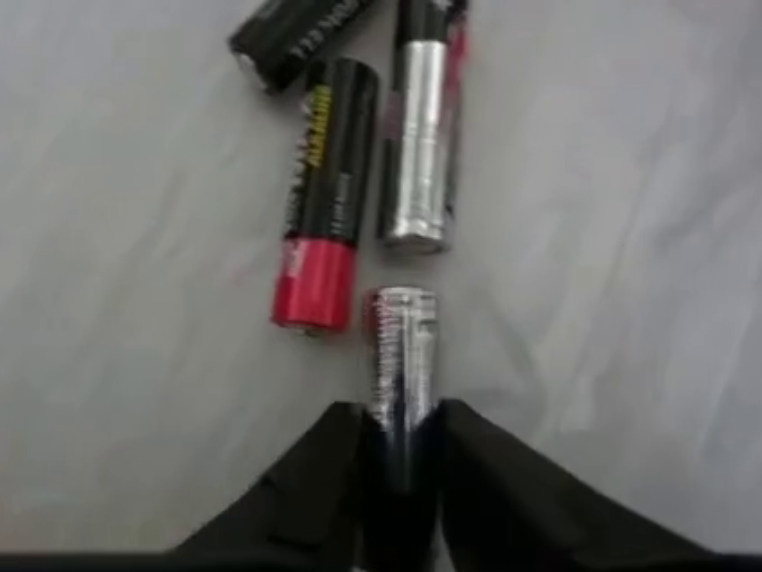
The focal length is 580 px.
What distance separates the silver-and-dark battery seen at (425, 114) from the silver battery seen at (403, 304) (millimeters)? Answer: ~32 millimeters
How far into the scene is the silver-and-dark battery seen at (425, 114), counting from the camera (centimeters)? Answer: I'd say 9.4 centimeters.
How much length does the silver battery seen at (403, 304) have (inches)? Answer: 1.0 inches or so.
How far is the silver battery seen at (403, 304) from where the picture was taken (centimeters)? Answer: Depth: 8.9 centimeters.
